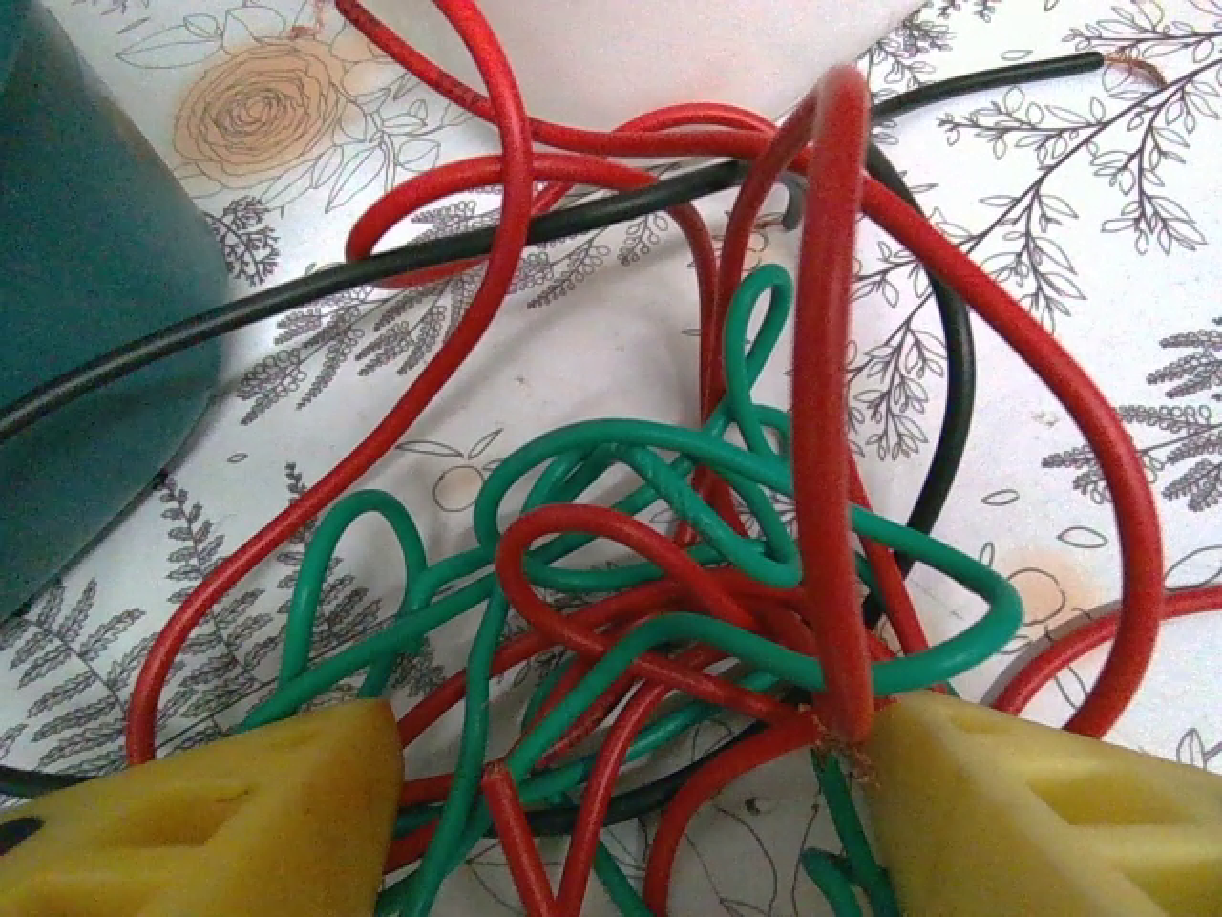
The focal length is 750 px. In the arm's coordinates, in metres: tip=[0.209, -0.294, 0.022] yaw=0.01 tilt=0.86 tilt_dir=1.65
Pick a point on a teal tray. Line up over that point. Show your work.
Teal tray: pixel (77, 287)
Where the gripper would land: (631, 732)
Gap right in the picture ≈ -0.068 m
Gap up in the picture ≈ 0.053 m
Picture right, in the arm's axes = (cos(yaw), sin(yaw)) = (cos(0.01), sin(0.01)) = (1.000, 0.010)
Picture up, in the arm's axes = (-sin(yaw), cos(yaw)) = (-0.010, 1.000)
Move = gap right * picture right + gap up * picture up = -0.068 * (1.000, 0.010) + 0.053 * (-0.010, 1.000) = (-0.069, 0.052) m
Target = tip + move = (0.209, -0.294) + (-0.069, 0.052) = (0.140, -0.242) m
Distance to move = sqrt((-0.069)^2 + 0.052^2) = 0.086 m
Lined up before the move (within 0.02 m)? 0.086 >= 0.02, so no
